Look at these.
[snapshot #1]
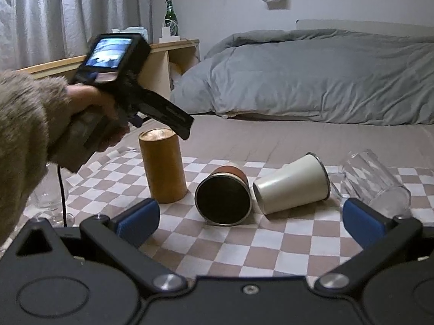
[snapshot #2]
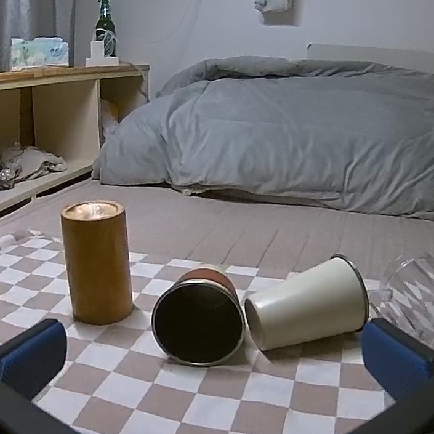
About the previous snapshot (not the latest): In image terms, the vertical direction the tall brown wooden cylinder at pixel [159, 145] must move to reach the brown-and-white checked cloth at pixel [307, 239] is down.
